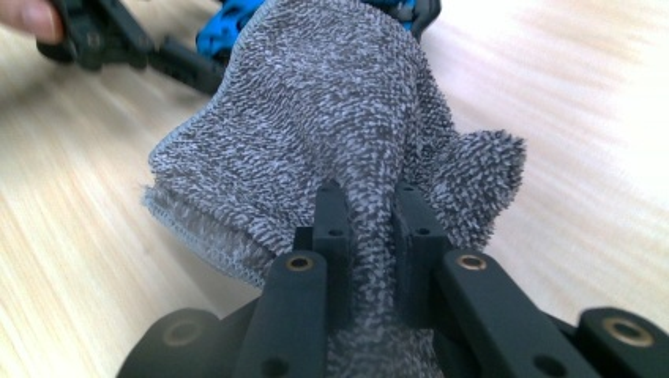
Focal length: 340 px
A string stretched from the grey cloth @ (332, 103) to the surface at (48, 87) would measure 24.2 cm.
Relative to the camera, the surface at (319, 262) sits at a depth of 6.8 cm.
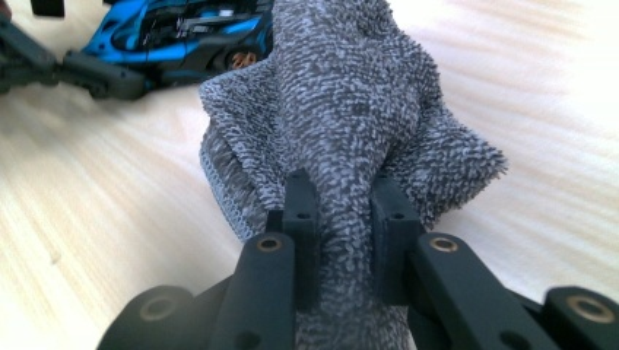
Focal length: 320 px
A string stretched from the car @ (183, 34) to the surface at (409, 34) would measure 13.2 cm.
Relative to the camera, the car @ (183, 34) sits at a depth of 18.2 cm.
